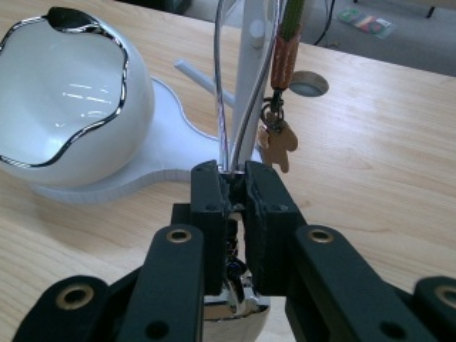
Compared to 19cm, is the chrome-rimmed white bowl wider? No.
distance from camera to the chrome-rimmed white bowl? About 27.1cm.
